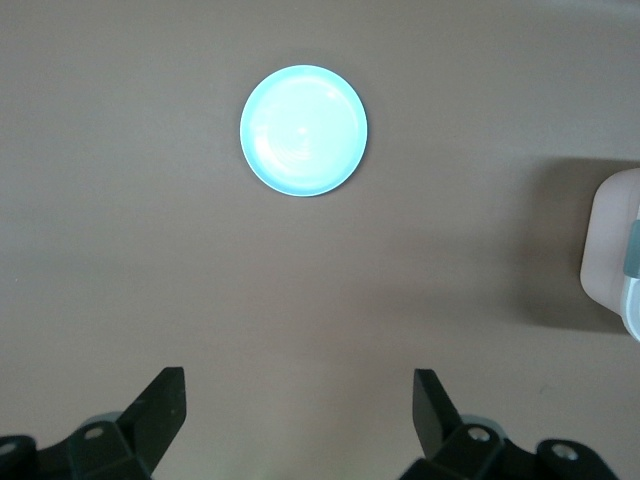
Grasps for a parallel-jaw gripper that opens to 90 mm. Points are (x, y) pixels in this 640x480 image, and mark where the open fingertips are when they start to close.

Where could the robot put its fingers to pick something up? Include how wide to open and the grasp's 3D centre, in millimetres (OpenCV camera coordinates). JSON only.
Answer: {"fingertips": [[337, 119], [369, 105]], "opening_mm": 51, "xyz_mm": [44, -192, 565]}

